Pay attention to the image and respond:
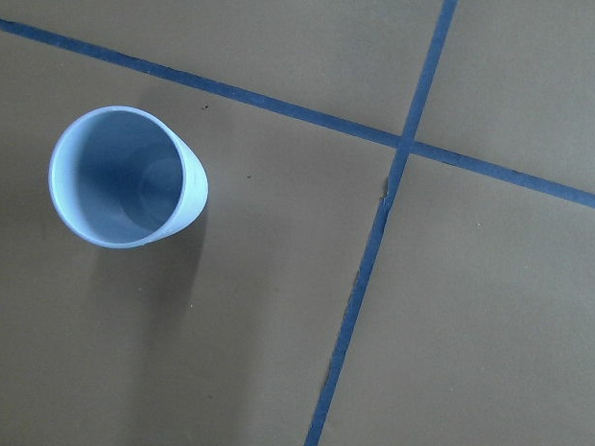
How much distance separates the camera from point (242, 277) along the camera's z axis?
13.77 inches

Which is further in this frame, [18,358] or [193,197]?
[18,358]

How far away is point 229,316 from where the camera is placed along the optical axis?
350mm

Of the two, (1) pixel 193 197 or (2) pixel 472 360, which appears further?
(2) pixel 472 360

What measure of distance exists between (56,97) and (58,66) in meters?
0.025

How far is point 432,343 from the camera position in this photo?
1.137 feet

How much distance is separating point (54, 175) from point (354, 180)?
0.207 m

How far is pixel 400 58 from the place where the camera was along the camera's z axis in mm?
346

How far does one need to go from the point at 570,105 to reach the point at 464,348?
205mm

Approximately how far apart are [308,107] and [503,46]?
0.158m

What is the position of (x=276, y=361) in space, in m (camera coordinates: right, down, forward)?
(-0.016, 0.109, 0.349)

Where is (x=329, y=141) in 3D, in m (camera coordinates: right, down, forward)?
(0.025, -0.064, 0.347)

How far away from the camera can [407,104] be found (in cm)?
34.6

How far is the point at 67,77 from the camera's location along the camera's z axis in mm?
351

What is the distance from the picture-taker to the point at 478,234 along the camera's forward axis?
34.5cm

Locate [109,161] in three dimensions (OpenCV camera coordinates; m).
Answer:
(-0.127, -0.042, 0.300)

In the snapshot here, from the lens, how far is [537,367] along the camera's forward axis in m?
0.345

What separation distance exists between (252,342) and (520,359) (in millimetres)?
209

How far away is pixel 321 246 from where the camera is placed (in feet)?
1.142

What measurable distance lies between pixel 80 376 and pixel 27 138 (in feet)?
0.637

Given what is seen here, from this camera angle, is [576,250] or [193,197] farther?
[576,250]
